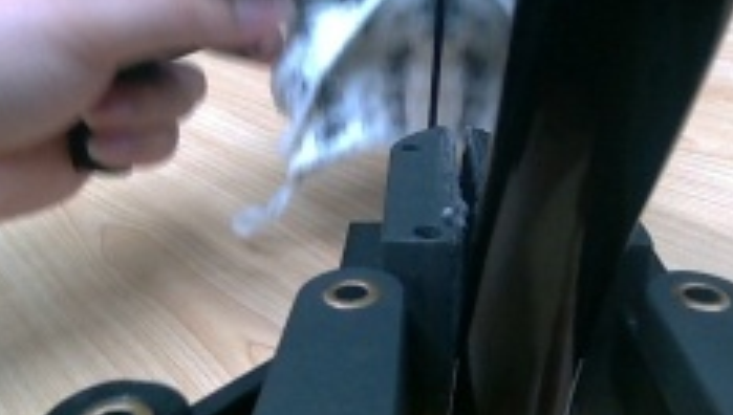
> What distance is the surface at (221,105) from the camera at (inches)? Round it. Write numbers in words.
Eighteen inches.
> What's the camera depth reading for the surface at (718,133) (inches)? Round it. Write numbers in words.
Thirteen inches.
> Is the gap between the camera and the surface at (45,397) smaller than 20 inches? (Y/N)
Y.
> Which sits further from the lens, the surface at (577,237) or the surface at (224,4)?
The surface at (224,4).
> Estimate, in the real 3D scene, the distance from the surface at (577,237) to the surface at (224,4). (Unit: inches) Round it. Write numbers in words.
Seven inches.
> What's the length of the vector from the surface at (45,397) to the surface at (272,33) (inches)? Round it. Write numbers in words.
Six inches.
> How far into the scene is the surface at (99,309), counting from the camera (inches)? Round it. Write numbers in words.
Eleven inches.
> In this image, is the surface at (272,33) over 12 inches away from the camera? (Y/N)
N.
